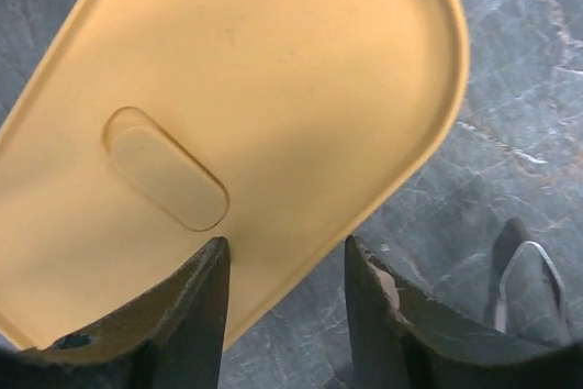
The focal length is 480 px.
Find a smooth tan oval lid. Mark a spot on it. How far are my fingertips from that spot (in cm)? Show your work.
Where the fingertips would meet: pixel (285, 247), depth ≈ 14.9 cm
Smooth tan oval lid: pixel (240, 99), depth ≈ 13.7 cm
Ahead = object depth - fingertip depth = 13.7 - 14.9 = -1.2 cm
Right of the fingertips ≈ -1.3 cm
Down from the fingertips ≈ -4.4 cm
Total distance = sqrt(ahead^2 + right^2 + down^2) = sqrt((-1.2)^2 + (-1.3)^2 + (-4.4)^2) = 4.7 cm
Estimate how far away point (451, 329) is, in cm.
7.9
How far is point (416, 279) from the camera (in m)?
0.192
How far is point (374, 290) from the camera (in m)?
0.097
